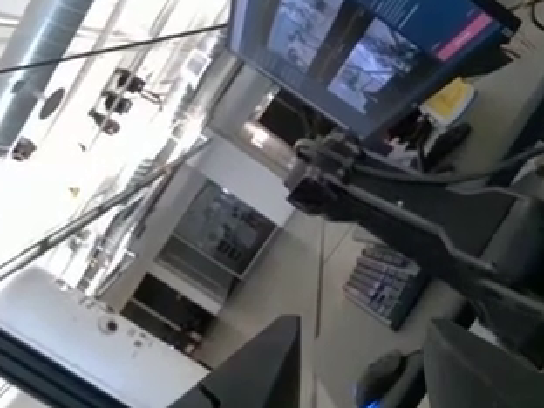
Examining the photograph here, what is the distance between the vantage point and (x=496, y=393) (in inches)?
2.79

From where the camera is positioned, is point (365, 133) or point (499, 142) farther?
point (365, 133)

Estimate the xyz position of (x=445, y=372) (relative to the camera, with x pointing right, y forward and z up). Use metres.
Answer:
(0.028, 0.089, -0.028)

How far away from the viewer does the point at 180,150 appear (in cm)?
498.5

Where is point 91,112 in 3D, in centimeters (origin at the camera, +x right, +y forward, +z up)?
(-138.7, 454.3, 70.1)

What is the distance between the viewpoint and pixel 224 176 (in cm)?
504.9

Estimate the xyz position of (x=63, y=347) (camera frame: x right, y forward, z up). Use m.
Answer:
(-1.437, 3.958, -1.001)

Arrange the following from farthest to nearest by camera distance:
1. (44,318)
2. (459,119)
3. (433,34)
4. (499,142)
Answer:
(44,318)
(459,119)
(499,142)
(433,34)

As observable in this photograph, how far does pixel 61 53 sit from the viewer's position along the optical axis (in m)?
3.57

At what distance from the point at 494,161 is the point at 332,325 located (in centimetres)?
63.5

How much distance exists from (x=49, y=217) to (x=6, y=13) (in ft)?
4.80

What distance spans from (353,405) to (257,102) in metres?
4.25

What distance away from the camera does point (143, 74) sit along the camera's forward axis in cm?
487.4

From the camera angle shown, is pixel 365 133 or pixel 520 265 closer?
pixel 520 265

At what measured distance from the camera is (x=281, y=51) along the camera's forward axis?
1.25m

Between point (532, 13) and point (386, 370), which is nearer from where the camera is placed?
point (386, 370)

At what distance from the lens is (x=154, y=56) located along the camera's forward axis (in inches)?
191.20

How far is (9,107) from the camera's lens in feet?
11.19

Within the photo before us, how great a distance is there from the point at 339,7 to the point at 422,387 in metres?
0.64

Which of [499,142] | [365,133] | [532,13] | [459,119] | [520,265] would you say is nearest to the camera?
[520,265]

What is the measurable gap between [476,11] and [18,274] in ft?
13.21

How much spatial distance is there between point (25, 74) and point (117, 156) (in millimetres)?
1387

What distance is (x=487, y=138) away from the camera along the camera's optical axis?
39.55 inches
